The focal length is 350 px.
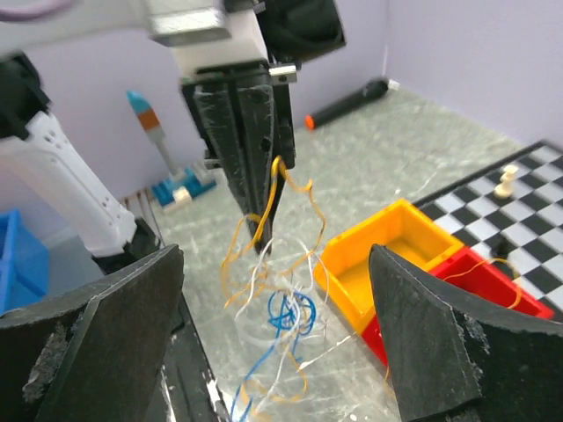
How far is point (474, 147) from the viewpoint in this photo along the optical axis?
2.312 feet

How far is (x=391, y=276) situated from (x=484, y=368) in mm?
56

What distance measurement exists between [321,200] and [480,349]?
622 mm

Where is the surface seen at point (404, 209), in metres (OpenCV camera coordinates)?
(0.179, 0.001, 0.532)

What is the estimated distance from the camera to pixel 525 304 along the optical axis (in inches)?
15.73

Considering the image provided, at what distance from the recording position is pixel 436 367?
0.081 m

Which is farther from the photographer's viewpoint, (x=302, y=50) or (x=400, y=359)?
(x=302, y=50)

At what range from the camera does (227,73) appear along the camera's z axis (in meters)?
0.226

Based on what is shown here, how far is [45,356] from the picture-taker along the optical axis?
2.58 inches

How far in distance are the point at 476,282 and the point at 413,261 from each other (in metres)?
0.102

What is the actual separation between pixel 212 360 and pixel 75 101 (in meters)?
0.531

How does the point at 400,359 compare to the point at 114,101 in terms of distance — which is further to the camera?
the point at 114,101

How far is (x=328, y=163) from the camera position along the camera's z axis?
0.759 m

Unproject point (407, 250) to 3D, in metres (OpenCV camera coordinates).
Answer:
(0.195, 0.067, 0.562)

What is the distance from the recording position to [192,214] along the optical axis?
731 millimetres

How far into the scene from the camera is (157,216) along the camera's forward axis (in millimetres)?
747

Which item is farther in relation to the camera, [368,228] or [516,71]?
[516,71]

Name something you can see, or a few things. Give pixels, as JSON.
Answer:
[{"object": "cables", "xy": [287, 309]}]
